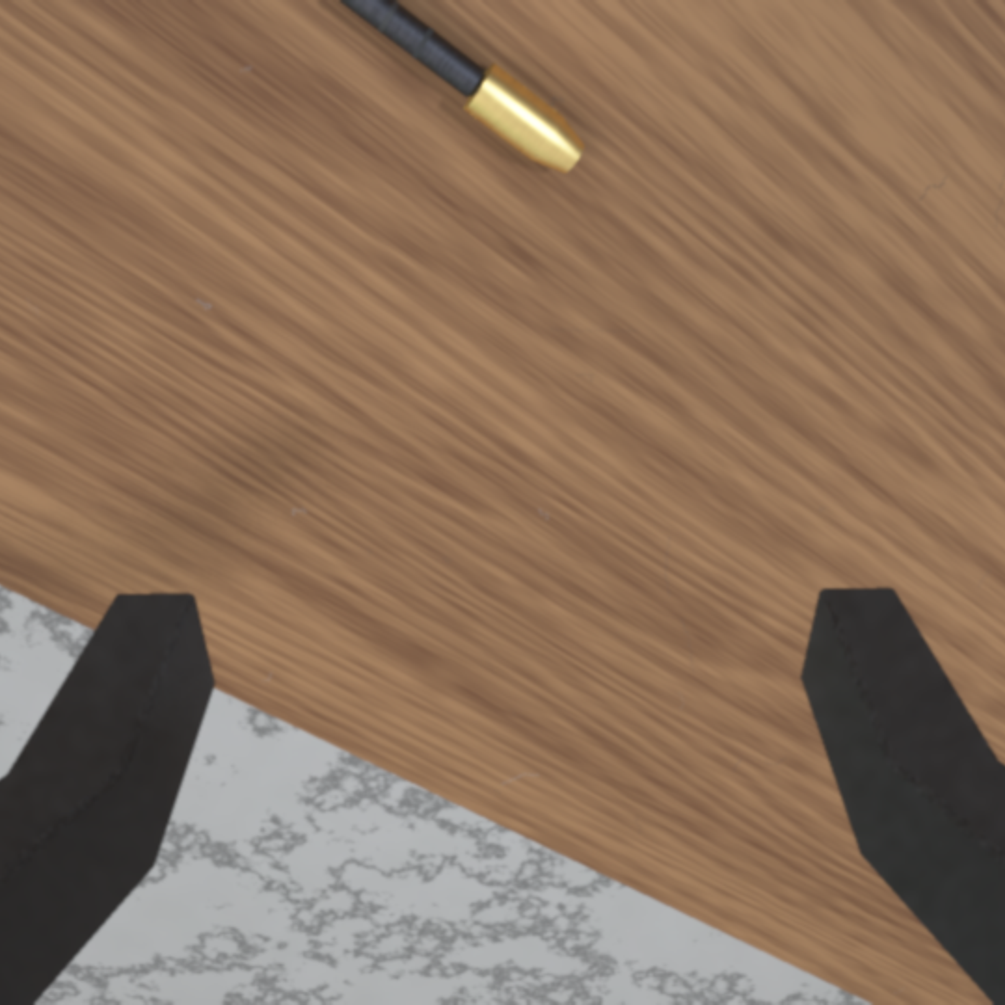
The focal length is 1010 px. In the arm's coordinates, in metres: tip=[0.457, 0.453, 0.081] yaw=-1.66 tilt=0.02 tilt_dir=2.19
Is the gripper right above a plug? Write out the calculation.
Plug: at (481, 86)
Going straight down, the gripper lands at: (518, 246)
Gap right in the image ≈ -0.007 m
Gap up in the image ≈ 0.036 m
Image right, in the arm's axes = (cos(yaw), sin(yaw)) = (cos(-1.66), sin(-1.66)) = (-0.089, -0.996)
Image up, in the arm's axes = (-sin(yaw), cos(yaw)) = (0.996, -0.089)
Move = gap right · image right + gap up · image up = -0.007 · (-0.089, -0.996) + 0.036 · (0.996, -0.089) = (0.036, 0.004) m
Goal = tip + move = (0.457, 0.453) + (0.036, 0.004) = (0.493, 0.457) m
Distance to move = √(0.036² + 0.004²) = 0.036 m
Lined up (within 0.02 m)? 0.036 ≥ 0.02, so no
